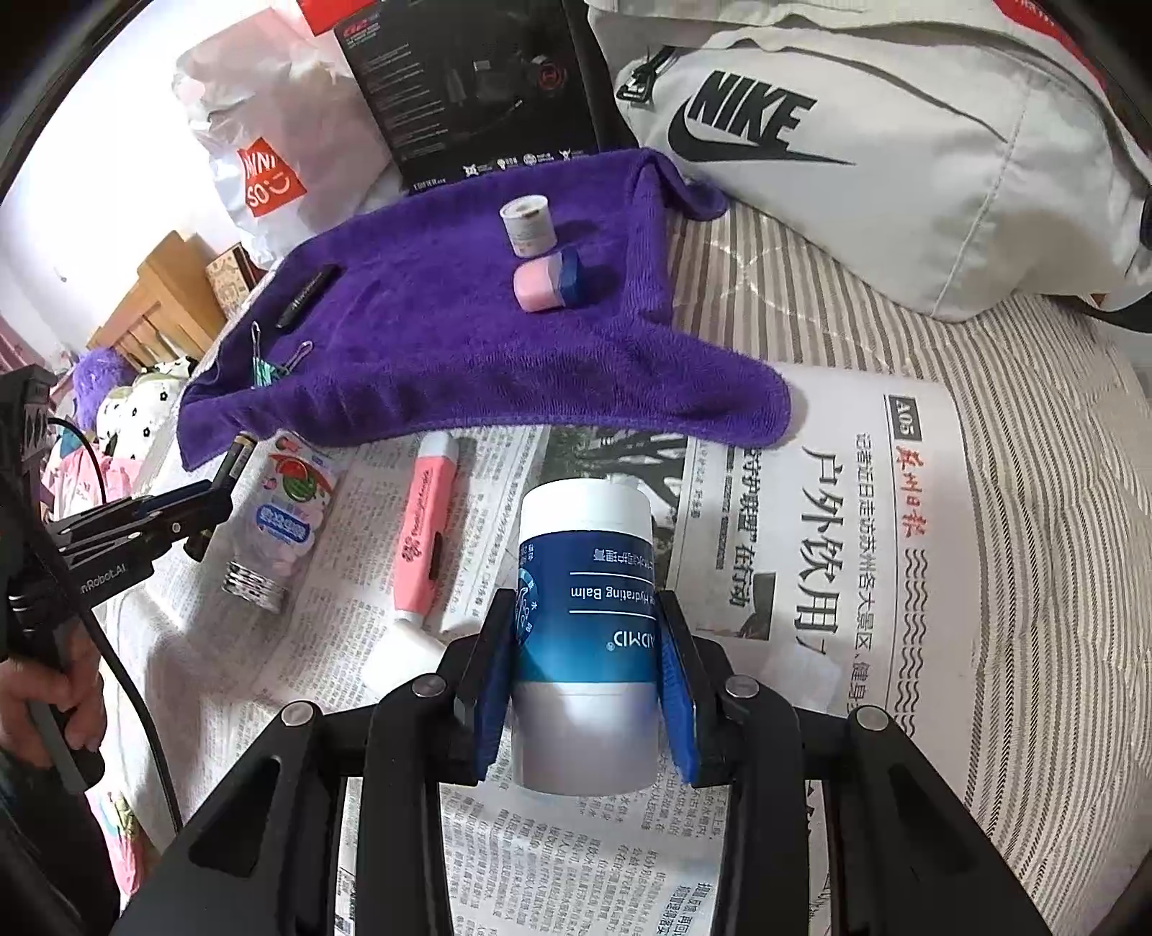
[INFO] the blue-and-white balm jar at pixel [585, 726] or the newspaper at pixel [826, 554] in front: blue-and-white balm jar
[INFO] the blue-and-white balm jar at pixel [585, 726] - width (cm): 3
